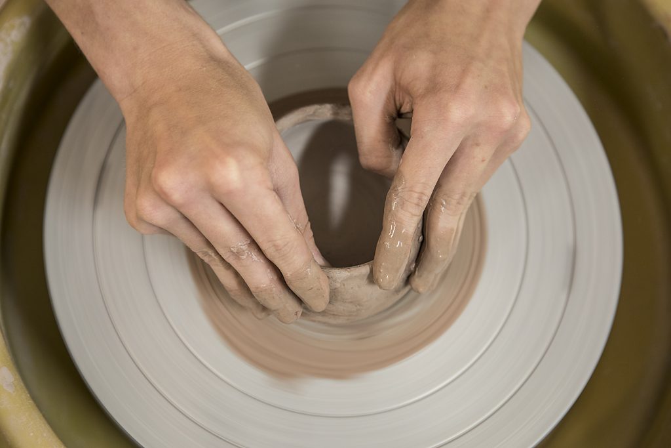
Input: Quick one: depth of pixel (464, 356)?
Output: 15.6 inches
Input: Quick one: depth of the wet clay pot at (354, 230)?
Output: 16.1 inches
Input: Quick one: depth of pixel (263, 382)?
Output: 15.4 inches
Input: Quick one: depth of pixel (583, 8)?
Output: 18.4 inches
